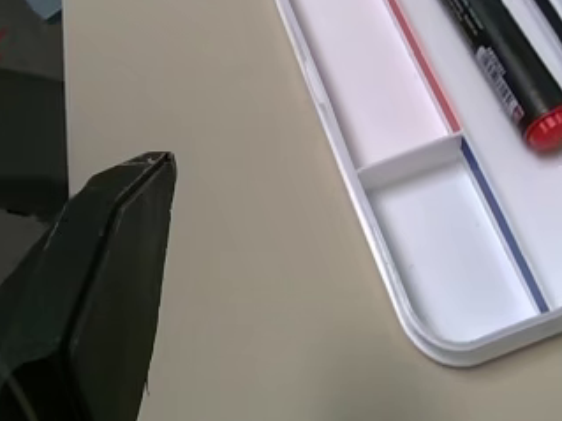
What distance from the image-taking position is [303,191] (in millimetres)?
227

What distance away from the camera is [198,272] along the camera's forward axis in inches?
8.77

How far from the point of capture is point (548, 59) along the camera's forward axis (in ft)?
0.736

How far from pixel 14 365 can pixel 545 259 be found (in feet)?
0.535

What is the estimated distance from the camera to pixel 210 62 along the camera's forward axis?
0.255 m

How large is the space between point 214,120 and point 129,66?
0.044m

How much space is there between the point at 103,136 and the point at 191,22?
56 mm

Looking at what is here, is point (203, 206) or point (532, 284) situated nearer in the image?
point (532, 284)

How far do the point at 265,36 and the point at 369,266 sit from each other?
98 mm

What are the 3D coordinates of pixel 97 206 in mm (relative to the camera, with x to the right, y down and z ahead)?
(-25, -1, 99)

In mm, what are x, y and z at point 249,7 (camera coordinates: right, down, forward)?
(-12, -78, 262)

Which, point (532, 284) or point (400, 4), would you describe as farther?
point (400, 4)

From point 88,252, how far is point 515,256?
14.6cm

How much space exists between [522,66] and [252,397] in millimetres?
130

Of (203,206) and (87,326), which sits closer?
(87,326)

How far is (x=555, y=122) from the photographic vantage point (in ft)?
0.671

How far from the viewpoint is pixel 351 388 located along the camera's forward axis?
0.654 ft

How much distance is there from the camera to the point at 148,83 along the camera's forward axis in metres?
0.256

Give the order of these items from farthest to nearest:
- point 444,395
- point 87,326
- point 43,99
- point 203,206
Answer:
point 43,99, point 203,206, point 444,395, point 87,326

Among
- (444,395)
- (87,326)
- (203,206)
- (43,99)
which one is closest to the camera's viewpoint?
(87,326)

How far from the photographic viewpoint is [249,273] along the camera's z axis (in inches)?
8.63

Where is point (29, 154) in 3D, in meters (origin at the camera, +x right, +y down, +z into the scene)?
(-0.157, -0.036, 0.442)

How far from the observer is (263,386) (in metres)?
0.204
